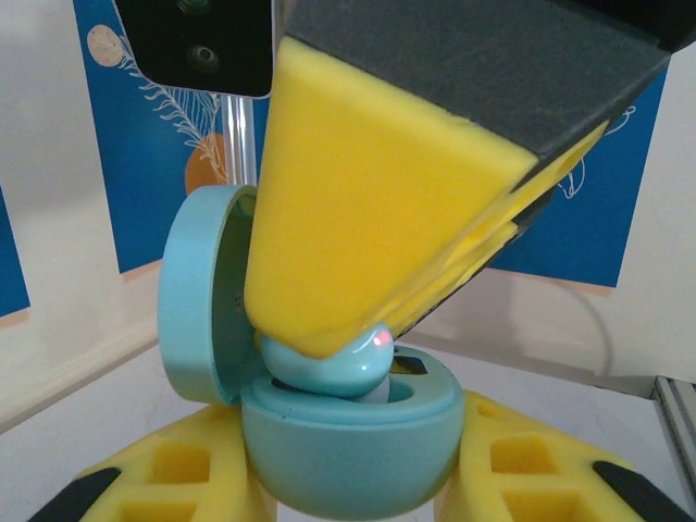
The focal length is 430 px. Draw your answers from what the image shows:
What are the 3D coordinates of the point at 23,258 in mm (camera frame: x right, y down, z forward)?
(-389, -3, 506)

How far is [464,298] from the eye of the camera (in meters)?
0.718

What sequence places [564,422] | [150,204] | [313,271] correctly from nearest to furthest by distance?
[313,271] < [564,422] < [150,204]

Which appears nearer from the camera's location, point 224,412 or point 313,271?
point 313,271

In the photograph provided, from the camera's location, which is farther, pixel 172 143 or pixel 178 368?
pixel 172 143

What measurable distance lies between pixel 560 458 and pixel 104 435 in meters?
0.554

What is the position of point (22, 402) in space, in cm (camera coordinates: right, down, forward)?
(-40.6, 17.7, 52.6)

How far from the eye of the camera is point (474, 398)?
8.9 cm

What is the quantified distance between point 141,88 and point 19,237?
268mm

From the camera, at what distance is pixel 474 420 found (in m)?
0.081

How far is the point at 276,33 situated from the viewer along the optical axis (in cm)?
11.4

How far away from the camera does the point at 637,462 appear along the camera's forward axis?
1.523 ft

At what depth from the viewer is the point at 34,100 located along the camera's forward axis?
1.612ft

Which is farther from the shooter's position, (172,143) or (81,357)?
(172,143)

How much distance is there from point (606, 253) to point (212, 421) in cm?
65.9

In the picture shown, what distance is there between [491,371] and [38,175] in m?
0.650

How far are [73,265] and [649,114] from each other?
0.774 meters

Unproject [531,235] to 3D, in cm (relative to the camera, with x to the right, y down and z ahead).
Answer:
(27.6, -3.8, 64.4)

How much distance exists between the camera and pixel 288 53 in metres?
0.051

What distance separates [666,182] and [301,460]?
0.658 m

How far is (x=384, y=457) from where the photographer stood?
0.215ft

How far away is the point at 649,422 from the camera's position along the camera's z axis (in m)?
0.526

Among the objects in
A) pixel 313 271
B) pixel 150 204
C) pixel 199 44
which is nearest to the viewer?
pixel 313 271
